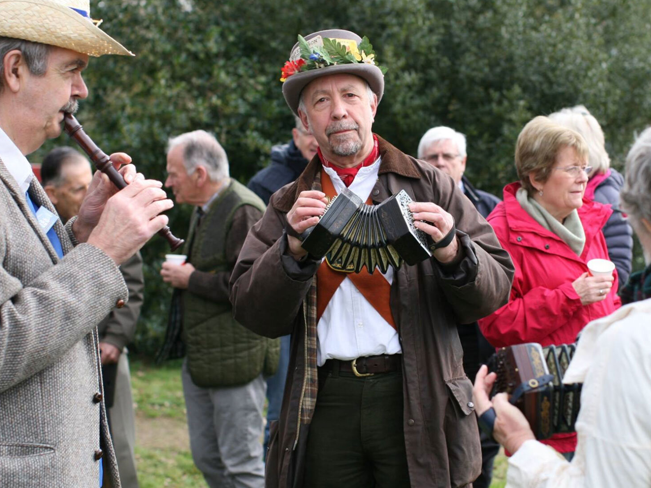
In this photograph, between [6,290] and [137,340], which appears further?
[137,340]

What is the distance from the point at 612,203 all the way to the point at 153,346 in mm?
6722

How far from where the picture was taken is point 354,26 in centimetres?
945

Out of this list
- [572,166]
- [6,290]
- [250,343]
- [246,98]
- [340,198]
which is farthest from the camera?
[246,98]

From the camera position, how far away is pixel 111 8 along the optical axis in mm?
9446

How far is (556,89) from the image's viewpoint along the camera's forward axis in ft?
29.7

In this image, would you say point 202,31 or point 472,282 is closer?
point 472,282

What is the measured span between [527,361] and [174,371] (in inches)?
332

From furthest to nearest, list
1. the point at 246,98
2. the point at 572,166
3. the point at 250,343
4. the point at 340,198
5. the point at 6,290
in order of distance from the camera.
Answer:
1. the point at 246,98
2. the point at 250,343
3. the point at 572,166
4. the point at 340,198
5. the point at 6,290

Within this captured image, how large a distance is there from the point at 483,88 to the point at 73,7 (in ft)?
23.9

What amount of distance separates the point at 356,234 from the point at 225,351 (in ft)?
7.12

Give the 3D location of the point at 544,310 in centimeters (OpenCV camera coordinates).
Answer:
(98, 30, 362)

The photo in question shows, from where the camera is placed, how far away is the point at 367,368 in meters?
3.07

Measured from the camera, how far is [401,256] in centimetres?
282

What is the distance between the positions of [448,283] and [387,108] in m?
6.57

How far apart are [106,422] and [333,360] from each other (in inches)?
35.5

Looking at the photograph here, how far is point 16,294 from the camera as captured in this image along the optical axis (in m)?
2.16

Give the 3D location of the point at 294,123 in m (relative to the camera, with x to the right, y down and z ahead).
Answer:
(-0.38, -1.45, 9.72)

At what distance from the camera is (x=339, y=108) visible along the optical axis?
3245 millimetres

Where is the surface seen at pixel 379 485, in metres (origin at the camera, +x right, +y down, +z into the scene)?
(0.21, 0.94, 3.15)

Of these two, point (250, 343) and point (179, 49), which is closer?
point (250, 343)

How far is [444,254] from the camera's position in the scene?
287 centimetres

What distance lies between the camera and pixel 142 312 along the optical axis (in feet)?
32.3
